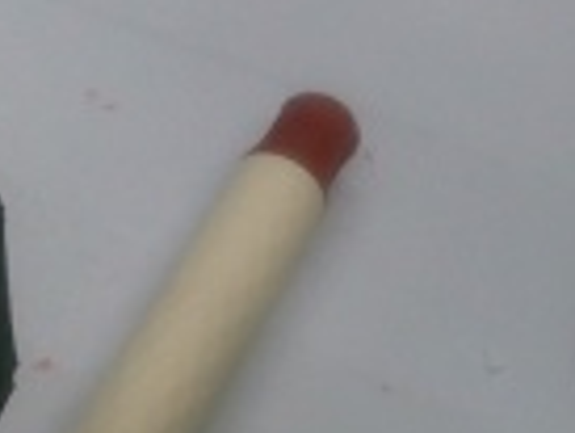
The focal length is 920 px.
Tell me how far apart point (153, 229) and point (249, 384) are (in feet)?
0.151

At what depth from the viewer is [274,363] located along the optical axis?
0.663 feet

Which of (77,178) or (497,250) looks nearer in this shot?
(77,178)

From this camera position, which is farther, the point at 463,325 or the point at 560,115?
the point at 560,115

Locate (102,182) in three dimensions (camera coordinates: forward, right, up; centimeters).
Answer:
(22.3, -4.6, 0.8)

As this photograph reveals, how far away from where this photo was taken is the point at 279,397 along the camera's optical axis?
197 millimetres

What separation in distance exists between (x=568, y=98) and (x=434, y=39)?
46mm

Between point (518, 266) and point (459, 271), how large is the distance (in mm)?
17

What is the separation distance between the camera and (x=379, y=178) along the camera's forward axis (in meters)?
0.250

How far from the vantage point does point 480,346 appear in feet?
0.724

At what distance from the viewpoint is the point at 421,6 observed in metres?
0.308

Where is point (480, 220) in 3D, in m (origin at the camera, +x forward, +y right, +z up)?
(0.249, 0.051, -0.001)

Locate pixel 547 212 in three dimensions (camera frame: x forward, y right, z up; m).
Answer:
(0.259, 0.072, 0.001)

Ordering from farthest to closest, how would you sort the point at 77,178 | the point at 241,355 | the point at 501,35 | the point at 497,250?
1. the point at 501,35
2. the point at 497,250
3. the point at 77,178
4. the point at 241,355

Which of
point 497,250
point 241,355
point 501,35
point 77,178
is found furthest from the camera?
point 501,35

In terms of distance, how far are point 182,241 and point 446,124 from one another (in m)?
0.096

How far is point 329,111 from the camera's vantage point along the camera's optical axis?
23.0 cm

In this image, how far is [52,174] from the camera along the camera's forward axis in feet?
0.723

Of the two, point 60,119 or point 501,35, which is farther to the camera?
point 501,35

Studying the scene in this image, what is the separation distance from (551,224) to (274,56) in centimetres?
9.2

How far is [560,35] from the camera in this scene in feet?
1.042

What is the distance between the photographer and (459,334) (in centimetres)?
22.2

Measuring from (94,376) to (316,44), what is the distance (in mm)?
135
